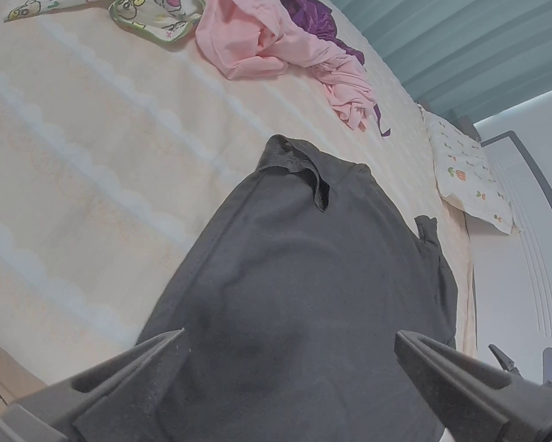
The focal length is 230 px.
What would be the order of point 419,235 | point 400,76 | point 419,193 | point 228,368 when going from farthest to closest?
point 400,76, point 419,193, point 419,235, point 228,368

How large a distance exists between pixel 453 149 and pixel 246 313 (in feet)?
3.589

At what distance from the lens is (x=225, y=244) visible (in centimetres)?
17.5

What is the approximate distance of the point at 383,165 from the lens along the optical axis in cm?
42.6

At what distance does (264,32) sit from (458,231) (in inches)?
37.53

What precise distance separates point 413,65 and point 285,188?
5.181 ft

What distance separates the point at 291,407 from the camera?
0.533 ft

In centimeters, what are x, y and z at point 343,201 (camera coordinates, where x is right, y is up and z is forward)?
(8.7, 2.6, 28.4)

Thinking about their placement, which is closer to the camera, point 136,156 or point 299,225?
point 136,156

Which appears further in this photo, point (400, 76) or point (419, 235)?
point (400, 76)

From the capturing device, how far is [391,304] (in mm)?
293

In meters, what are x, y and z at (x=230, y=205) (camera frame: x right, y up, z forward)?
(-0.038, 0.013, 0.190)

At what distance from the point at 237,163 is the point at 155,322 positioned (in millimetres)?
151

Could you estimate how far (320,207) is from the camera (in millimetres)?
256

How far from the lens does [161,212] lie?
6.24 inches

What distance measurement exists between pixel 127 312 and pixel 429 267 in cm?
51.5

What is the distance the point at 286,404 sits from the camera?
16.2 centimetres

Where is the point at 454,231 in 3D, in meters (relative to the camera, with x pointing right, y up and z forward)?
(0.675, -0.036, 0.706)

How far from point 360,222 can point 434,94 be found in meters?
1.595

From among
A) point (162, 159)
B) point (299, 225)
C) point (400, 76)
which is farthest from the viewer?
point (400, 76)

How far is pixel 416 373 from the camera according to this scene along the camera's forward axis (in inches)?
2.50

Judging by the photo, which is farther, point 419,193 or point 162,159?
point 419,193

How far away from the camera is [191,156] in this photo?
0.187m
